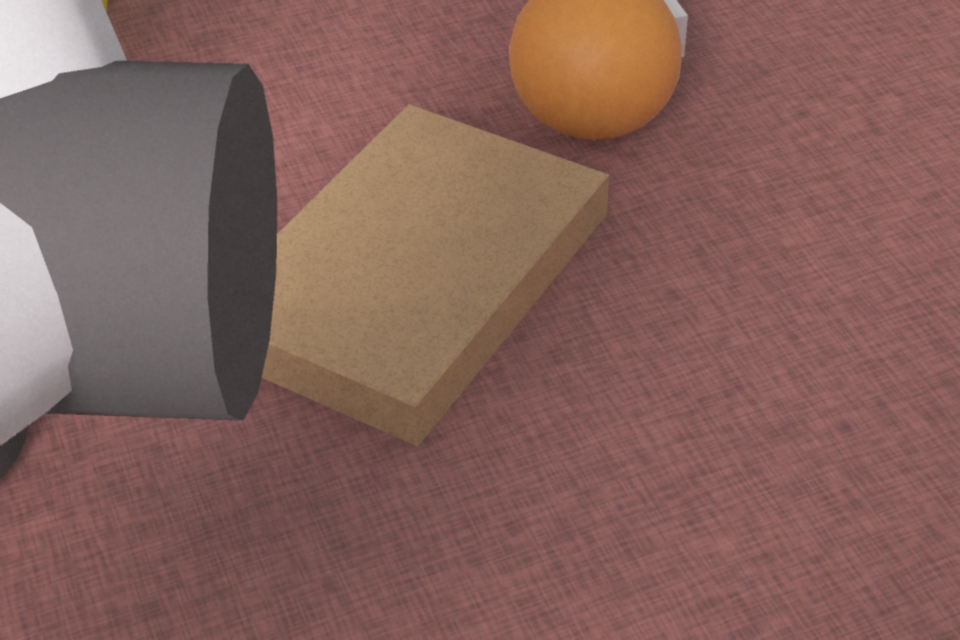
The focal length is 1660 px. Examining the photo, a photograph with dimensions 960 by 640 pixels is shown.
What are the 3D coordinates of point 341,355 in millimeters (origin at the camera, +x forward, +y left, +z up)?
(577, 48, -12)

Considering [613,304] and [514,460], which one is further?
[613,304]

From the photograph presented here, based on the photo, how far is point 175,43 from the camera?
0.752 metres

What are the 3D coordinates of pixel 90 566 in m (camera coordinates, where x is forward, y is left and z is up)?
(0.540, 0.127, -0.080)

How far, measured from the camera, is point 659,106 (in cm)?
67.5

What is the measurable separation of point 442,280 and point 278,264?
6.1cm

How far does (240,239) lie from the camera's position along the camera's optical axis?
295 mm

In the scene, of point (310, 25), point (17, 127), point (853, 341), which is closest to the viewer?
point (17, 127)

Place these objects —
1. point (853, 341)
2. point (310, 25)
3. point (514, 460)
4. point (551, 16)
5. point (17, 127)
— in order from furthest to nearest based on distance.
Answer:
point (310, 25)
point (551, 16)
point (853, 341)
point (514, 460)
point (17, 127)

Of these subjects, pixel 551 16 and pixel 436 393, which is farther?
pixel 551 16

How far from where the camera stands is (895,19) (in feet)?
2.484

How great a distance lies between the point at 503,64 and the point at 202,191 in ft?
1.573

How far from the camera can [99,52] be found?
29.4 centimetres

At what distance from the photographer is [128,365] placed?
27.7 cm

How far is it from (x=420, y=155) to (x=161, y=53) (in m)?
0.160

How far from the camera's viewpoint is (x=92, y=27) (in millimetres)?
295

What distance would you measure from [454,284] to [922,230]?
0.192m

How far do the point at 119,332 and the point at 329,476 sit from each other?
0.297 m

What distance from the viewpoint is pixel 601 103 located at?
65.8 cm

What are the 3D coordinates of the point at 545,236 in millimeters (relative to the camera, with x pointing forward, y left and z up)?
(620, -25, 31)

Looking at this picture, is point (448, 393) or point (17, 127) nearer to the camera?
point (17, 127)

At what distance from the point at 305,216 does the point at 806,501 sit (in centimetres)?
21.6

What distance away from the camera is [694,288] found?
63.1cm
